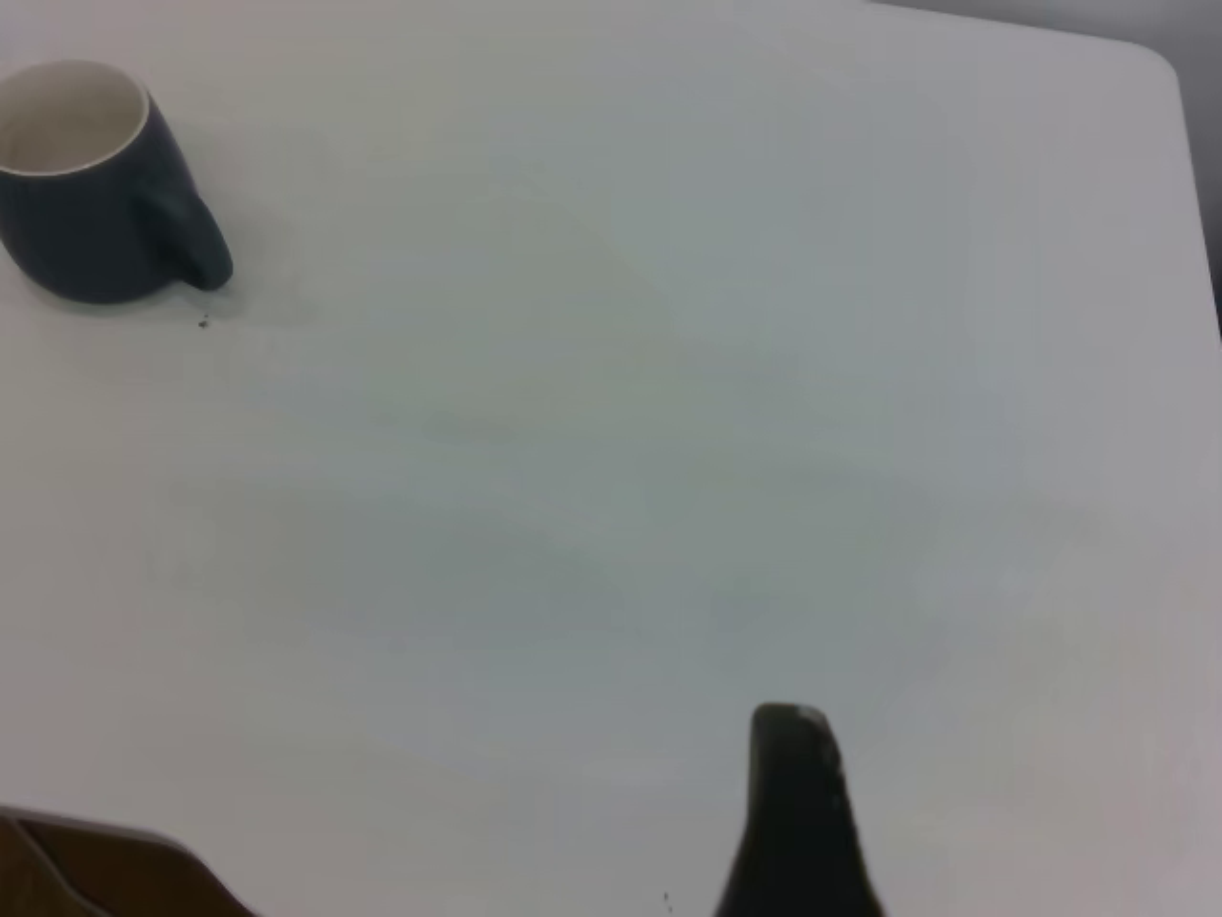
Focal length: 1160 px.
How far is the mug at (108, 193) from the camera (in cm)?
53.7
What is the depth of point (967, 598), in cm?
52.2
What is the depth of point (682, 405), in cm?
56.9
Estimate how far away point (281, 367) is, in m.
0.57
